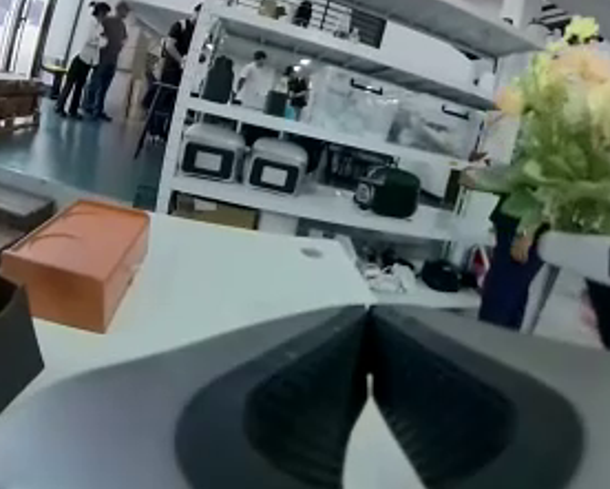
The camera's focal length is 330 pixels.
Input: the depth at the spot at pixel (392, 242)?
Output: 2.27 meters
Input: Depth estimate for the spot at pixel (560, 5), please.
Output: 1.79 meters
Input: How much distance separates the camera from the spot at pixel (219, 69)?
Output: 1.37 meters
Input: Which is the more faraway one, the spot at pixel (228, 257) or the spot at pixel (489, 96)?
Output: the spot at pixel (489, 96)
